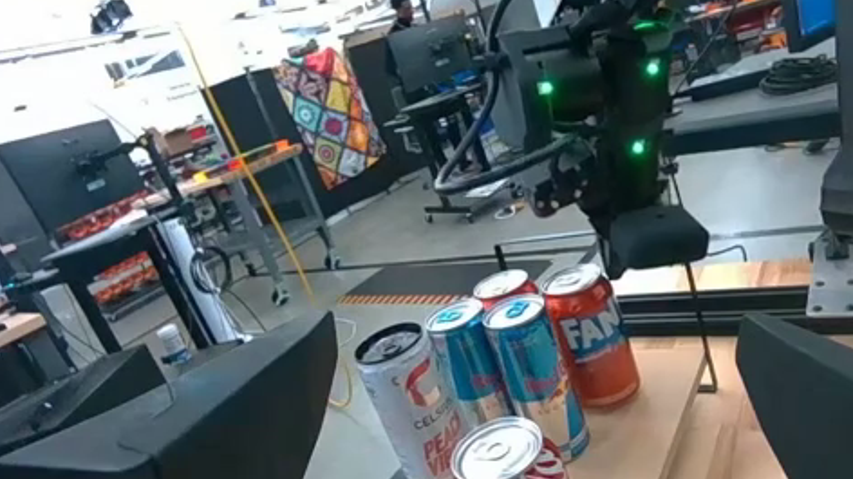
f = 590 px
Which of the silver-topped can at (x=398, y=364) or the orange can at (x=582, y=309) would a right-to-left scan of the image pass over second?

the silver-topped can

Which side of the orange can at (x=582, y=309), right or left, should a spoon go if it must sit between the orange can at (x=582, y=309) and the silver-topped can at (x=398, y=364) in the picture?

left

